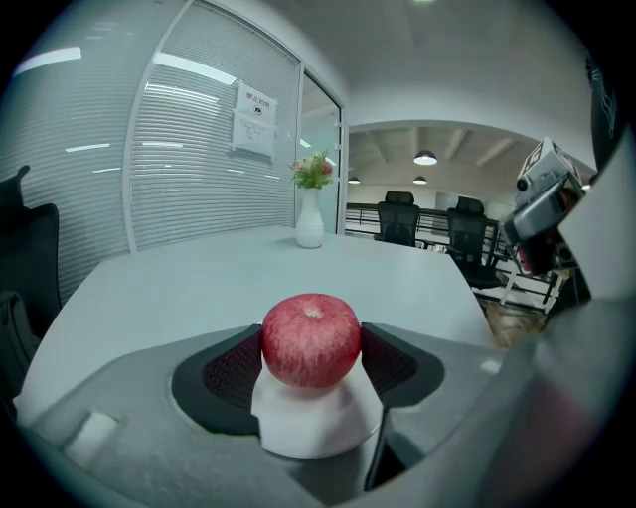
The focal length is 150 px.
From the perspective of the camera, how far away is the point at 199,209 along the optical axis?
65.1cm

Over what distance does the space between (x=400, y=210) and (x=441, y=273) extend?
1552 millimetres

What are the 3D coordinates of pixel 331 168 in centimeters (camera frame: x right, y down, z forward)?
(5.2, -29.3, 47.6)

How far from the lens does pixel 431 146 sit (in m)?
2.704

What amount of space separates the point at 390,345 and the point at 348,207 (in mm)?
2446

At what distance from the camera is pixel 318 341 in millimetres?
71

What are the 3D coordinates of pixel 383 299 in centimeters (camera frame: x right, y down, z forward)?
(11.3, 7.9, 23.7)

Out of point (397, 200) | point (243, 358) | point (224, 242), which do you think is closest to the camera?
point (243, 358)

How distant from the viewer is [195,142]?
0.534m

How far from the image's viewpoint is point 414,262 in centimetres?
40.7

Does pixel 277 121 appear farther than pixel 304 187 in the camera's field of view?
Yes

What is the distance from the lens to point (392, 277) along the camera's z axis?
316 millimetres

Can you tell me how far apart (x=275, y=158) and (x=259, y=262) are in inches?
37.96

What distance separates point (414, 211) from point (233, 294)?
1941 millimetres

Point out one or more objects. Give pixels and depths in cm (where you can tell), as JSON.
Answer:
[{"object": "apple", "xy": [310, 338], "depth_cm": 7.1}, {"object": "plate", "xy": [318, 432]}]

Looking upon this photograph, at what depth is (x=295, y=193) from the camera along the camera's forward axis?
48.64 inches

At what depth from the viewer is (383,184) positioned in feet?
13.313

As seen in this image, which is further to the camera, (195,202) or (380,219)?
(380,219)
